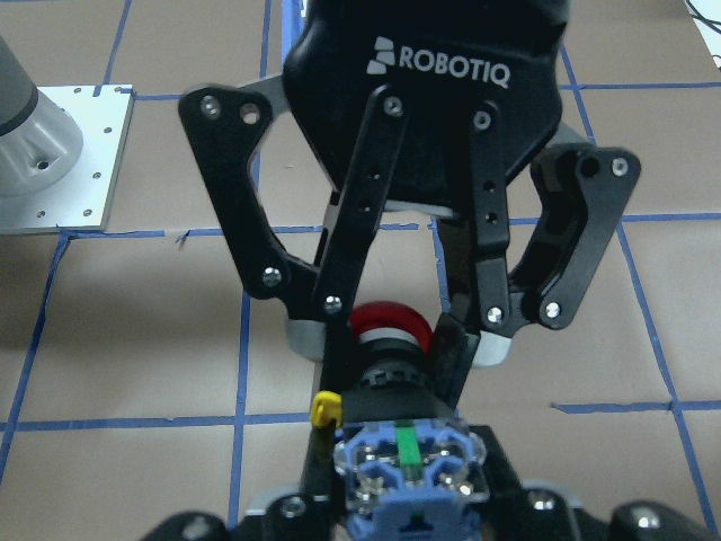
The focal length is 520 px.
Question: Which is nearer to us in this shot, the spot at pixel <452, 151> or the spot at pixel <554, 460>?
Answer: The nearer one is the spot at pixel <452, 151>.

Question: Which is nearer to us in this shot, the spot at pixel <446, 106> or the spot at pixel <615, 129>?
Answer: The nearer one is the spot at pixel <446, 106>.

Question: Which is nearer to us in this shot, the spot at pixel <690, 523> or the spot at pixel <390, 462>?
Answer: The nearer one is the spot at pixel <690, 523>.

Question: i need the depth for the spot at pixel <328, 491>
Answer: About 0.121 meters from the camera.

